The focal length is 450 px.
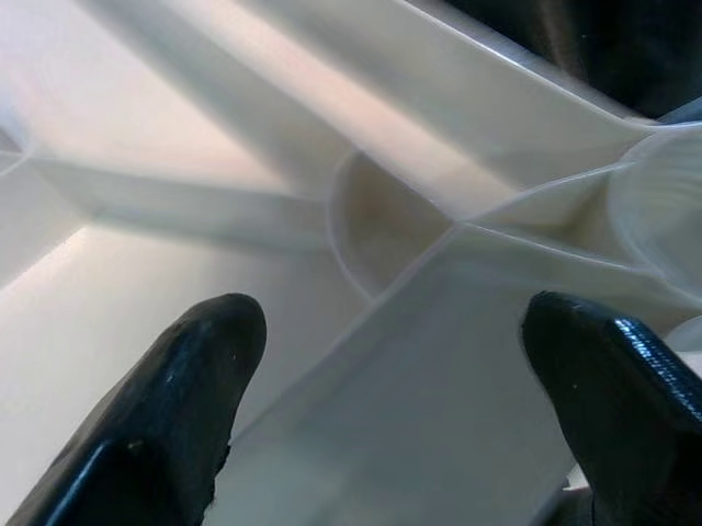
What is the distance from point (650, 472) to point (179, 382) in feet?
0.23

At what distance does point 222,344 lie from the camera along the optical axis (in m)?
0.08

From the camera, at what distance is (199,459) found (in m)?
0.07

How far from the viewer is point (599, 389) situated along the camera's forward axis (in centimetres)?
7.4

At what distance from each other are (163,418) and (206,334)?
0.02 m

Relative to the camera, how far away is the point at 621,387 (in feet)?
0.22

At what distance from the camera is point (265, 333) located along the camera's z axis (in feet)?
0.35

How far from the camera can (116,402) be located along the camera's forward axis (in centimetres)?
6.1

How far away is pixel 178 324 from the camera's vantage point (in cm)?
8.9

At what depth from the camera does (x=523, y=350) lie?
0.10 m

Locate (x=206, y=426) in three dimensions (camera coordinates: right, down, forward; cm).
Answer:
(-2.5, 2.7, 7.3)

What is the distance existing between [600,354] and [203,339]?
0.07 m

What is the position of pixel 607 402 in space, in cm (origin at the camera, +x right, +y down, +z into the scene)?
(4.0, 2.2, 7.2)

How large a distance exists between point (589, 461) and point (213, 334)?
71mm

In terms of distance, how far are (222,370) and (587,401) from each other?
0.215 feet

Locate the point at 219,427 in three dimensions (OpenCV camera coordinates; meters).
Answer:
(-0.025, 0.029, 0.080)

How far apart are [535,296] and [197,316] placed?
73mm

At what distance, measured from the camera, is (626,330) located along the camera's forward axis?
0.07m
